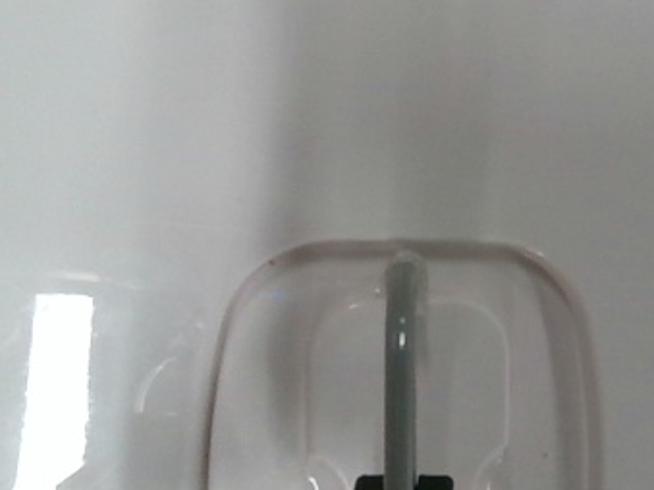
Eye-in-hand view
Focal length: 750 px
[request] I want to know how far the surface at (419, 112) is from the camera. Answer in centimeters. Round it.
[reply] 19 cm.
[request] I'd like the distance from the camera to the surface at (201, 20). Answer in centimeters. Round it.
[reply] 19 cm.
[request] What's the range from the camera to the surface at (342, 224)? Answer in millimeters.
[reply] 191 mm.
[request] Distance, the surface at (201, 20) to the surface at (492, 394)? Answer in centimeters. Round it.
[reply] 12 cm.
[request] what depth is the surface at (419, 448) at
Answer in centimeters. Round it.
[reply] 19 cm.
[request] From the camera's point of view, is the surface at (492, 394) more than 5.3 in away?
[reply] Yes.
